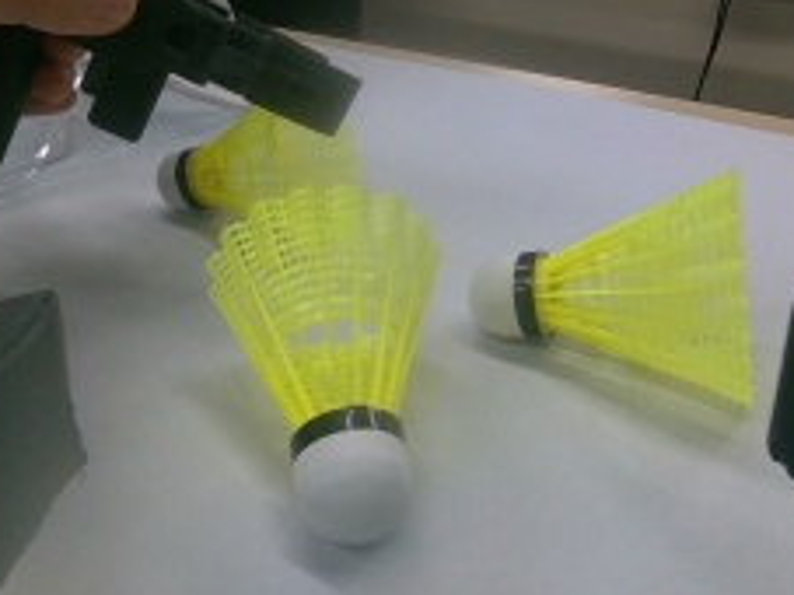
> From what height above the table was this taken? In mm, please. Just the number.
139
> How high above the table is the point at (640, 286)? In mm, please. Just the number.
35
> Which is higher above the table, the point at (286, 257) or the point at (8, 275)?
point at (286, 257)
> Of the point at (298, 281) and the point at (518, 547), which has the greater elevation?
point at (298, 281)
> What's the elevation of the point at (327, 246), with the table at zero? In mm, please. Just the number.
50
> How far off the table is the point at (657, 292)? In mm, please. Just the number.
35
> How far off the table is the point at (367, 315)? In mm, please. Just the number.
37
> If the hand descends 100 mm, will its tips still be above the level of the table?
no
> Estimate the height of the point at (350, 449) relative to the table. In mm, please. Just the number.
26
